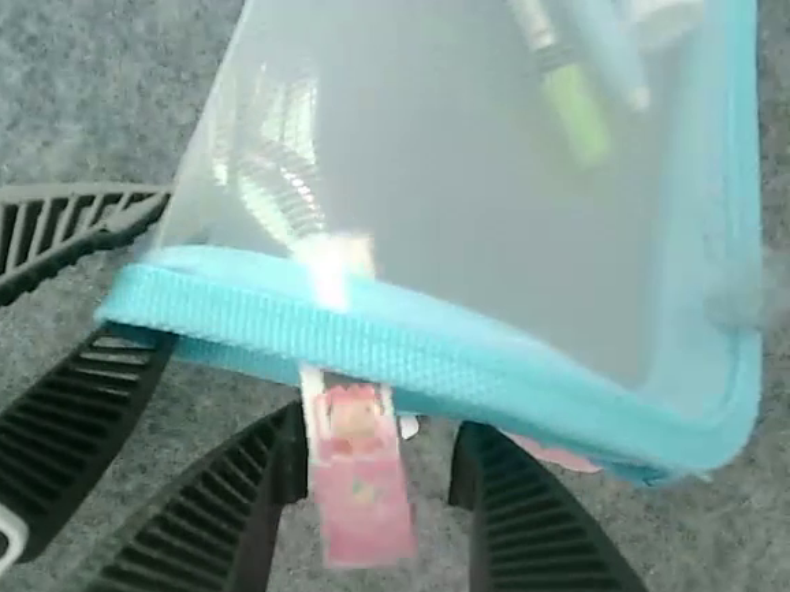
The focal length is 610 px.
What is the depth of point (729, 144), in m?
0.21
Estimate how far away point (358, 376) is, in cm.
10.9
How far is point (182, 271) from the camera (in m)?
0.12
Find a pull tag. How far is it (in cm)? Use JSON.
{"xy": [357, 468], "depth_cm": 10.8}
